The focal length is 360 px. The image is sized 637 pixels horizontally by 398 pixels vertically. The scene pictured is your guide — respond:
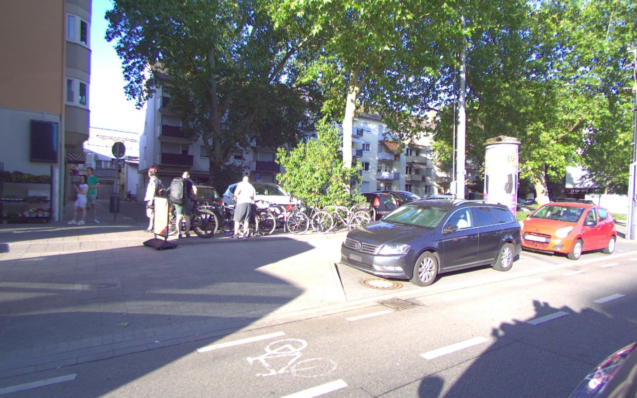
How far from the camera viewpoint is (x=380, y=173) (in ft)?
174

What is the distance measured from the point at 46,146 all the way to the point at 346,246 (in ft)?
37.8

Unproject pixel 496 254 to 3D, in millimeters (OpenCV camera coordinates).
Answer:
(3690, 1108, 7569)

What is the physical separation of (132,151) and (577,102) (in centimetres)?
5890

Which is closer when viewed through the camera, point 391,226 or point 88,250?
point 391,226

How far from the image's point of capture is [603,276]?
7.57 m

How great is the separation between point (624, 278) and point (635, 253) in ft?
17.3

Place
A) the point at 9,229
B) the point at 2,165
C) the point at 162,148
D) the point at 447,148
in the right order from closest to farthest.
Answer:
the point at 9,229 < the point at 2,165 < the point at 162,148 < the point at 447,148

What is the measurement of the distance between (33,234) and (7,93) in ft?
19.3

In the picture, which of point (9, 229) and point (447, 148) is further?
point (447, 148)

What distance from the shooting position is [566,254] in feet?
33.4

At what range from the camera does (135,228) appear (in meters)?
10.7

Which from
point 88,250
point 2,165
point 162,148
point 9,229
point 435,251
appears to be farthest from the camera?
point 162,148

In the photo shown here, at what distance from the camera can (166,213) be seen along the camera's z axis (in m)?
8.01

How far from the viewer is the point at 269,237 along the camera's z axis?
9.81m

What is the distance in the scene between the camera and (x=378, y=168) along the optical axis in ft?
178

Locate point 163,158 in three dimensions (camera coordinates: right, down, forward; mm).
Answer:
(-15636, -3950, 35682)

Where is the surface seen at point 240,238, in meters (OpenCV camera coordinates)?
(-2.03, 1.00, 9.33)

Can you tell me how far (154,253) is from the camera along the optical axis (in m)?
7.39

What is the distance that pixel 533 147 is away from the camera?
2190 cm

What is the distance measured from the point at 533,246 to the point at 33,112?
16.4m

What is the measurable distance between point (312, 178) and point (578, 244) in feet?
31.5

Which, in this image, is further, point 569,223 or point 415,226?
point 569,223
